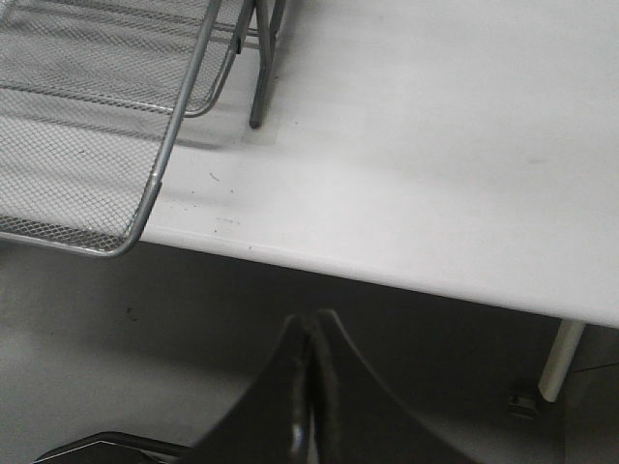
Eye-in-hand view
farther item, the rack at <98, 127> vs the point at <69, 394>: The point at <69, 394>
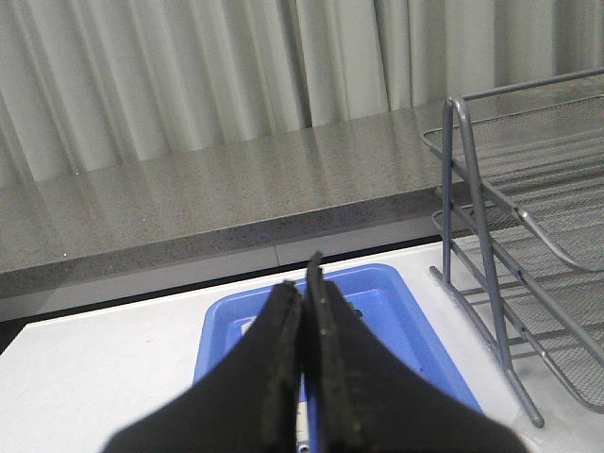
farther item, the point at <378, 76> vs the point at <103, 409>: The point at <378, 76>
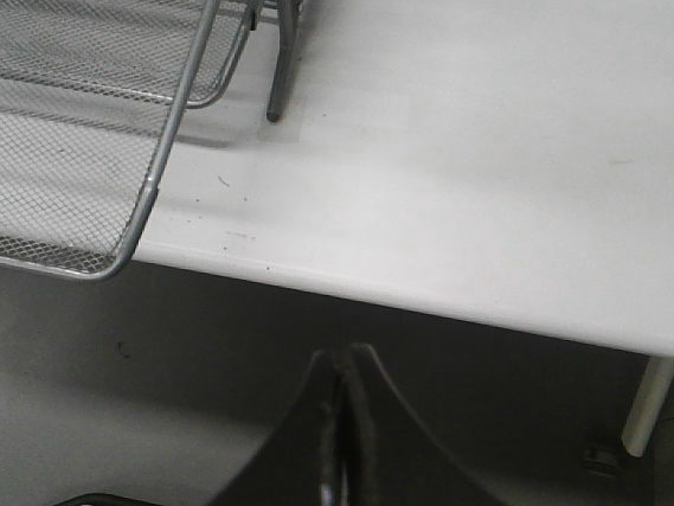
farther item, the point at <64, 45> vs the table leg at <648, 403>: The table leg at <648, 403>
